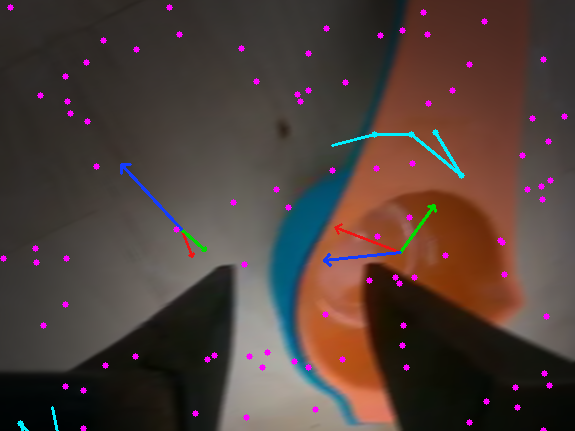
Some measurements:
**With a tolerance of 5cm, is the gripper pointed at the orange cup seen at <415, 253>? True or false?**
true

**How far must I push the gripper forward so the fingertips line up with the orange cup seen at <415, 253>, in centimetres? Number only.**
2.7

